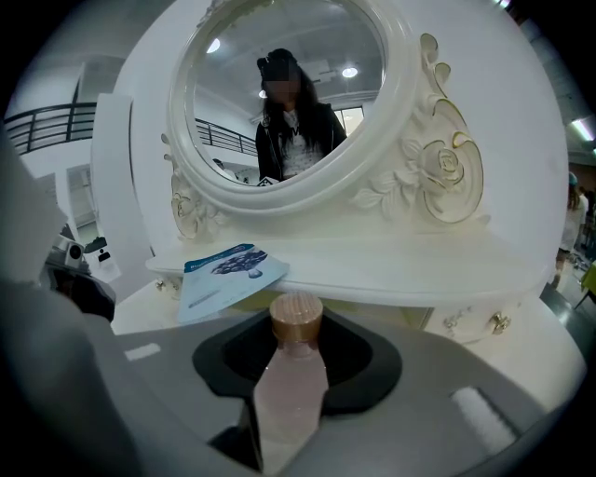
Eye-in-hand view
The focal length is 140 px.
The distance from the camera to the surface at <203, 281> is 13.6 cm.
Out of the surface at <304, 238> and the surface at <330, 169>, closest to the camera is the surface at <330, 169>.
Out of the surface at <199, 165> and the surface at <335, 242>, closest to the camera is the surface at <335, 242>.
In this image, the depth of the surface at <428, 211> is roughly 14.6 cm.
